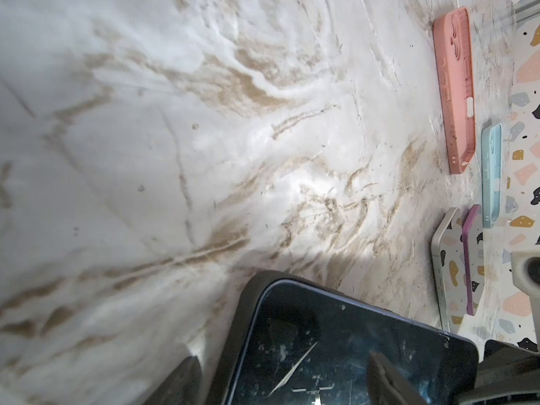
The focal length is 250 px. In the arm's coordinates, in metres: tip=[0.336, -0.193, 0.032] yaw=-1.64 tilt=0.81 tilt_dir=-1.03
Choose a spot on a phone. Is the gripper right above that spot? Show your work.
Phone: at (289, 384)
Going straight down, the gripper lands at: (267, 363)
Error right in the picture ≈ 0.010 m
Error up in the picture ≈ -0.012 m
Picture right, in the arm's axes = (cos(yaw), sin(yaw)) = (cos(-1.64), sin(-1.64)) = (-0.069, -0.998)
Picture up, in the arm's axes = (-sin(yaw), cos(yaw)) = (0.998, -0.069)
Move = error right · picture right + error up · picture up = 0.010 · (-0.069, -0.998) + (-0.012) · (0.998, -0.069) = (-0.013, -0.009) m
New position = tip + move = (0.336, -0.193) + (-0.013, -0.009) = (0.323, -0.202) m
Distance to move = √((-0.013)² + (-0.009)²) = 0.016 m
Lined up (within 0.02 m)? 0.016 < 0.02, so yes
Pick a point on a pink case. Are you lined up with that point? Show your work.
Pink case: at (451, 27)
Going straight down, the gripper lands at: (267, 363)
Error right in the picture ≈ 0.232 m
Error up in the picture ≈ 0.232 m
Picture right, in the arm's axes = (cos(yaw), sin(yaw)) = (cos(-1.64), sin(-1.64)) = (-0.069, -0.998)
Picture up, in the arm's axes = (-sin(yaw), cos(yaw)) = (0.998, -0.069)
Move = error right · picture right + error up · picture up = 0.232 · (-0.069, -0.998) + 0.232 · (0.998, -0.069) = (0.216, -0.248) m
New position = tip + move = (0.336, -0.193) + (0.216, -0.248) = (0.552, -0.441) m
Distance to move = √(0.216² + (-0.248)²) = 0.329 m
Lined up (within 0.02 m)? 0.329 ≥ 0.02, so no
